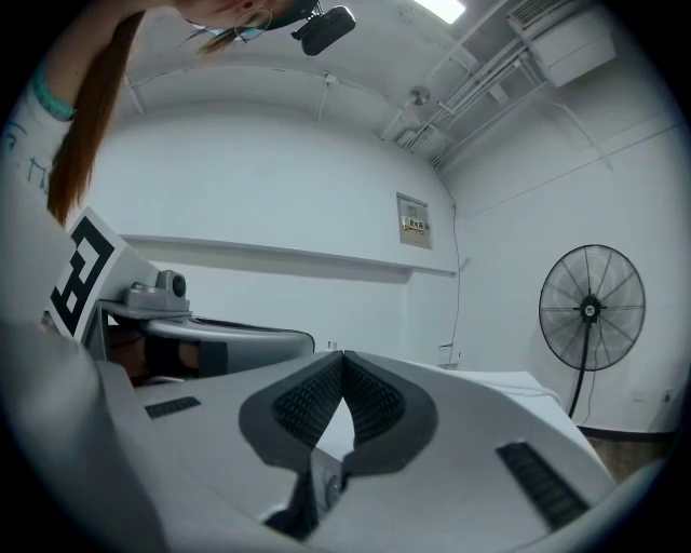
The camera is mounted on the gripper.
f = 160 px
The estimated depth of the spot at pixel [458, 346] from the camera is 5 ft.
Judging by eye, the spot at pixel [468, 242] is 5 ft from the camera.
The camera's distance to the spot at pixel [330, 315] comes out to 4 ft.
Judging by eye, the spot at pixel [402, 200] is 5 ft from the camera.
